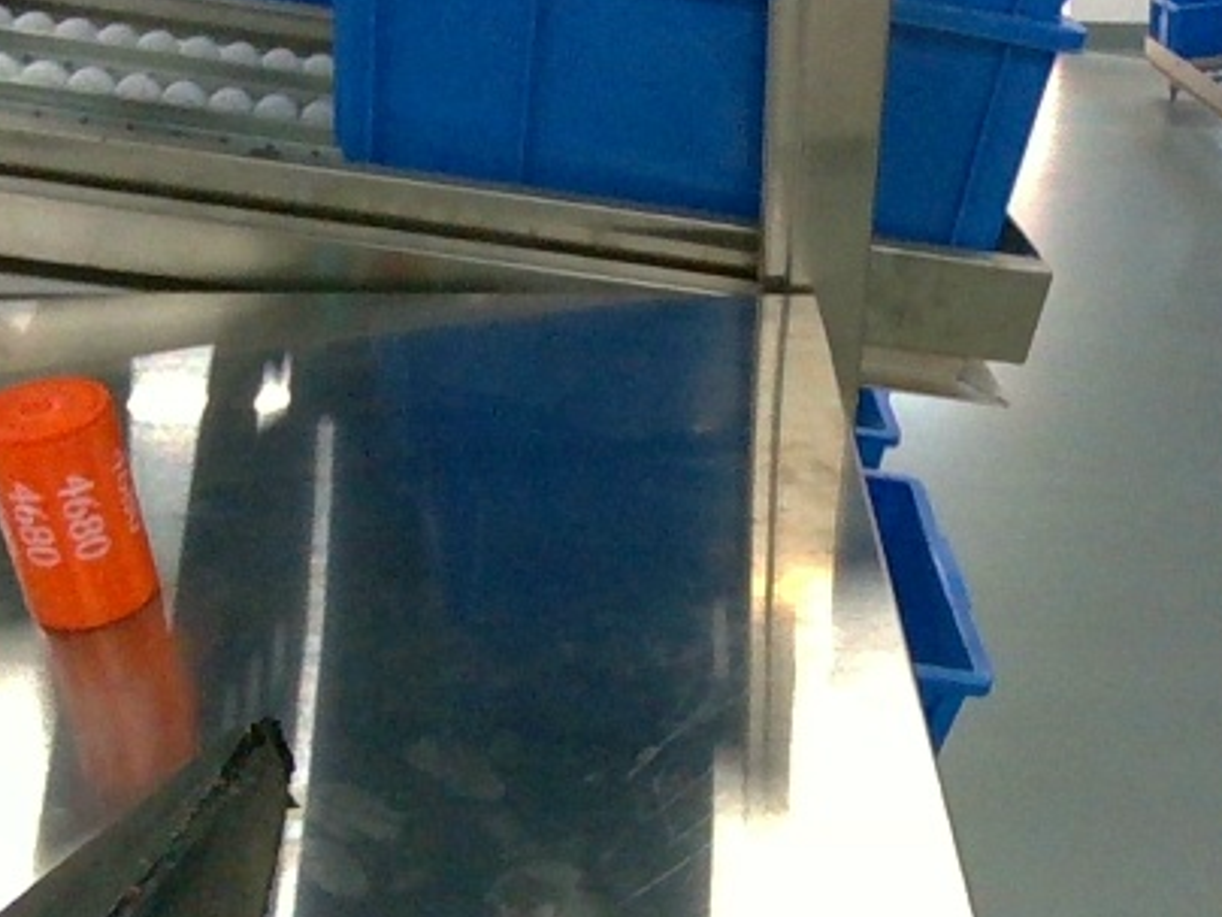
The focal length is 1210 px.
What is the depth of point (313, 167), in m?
0.769
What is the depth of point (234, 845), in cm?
9.2
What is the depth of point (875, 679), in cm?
43.3
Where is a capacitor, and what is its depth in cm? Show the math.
Pixel: (62, 503)
Opposite edges: (32, 379), (103, 626)
Span in pixels = √((103 − 32)² + (626 − 379)²) = 257 px
True span ≈ 9.4 cm
Depth = focal length × true span / span in pixels = 1210 × 9.4 / 257 = 44.3 cm
